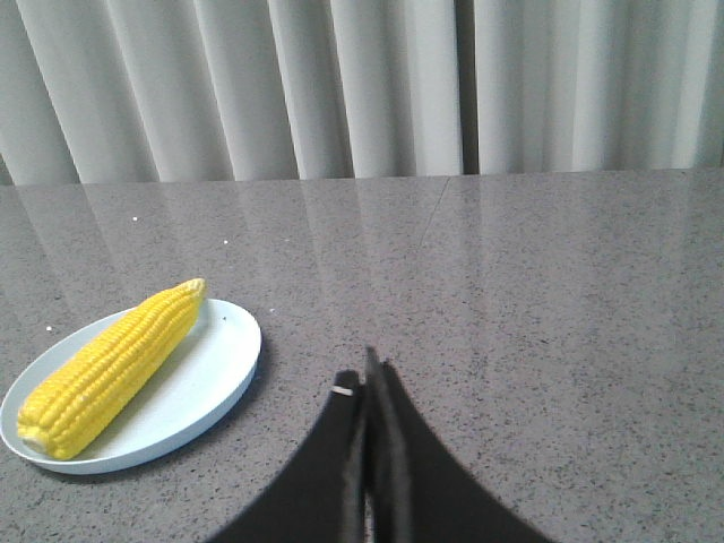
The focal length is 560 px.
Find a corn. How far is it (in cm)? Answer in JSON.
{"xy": [76, 402], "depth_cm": 36.0}
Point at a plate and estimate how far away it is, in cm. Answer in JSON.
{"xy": [207, 373], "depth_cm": 42.6}
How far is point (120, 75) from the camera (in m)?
0.85
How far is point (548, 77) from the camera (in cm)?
69.2
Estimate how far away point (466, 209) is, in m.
0.64
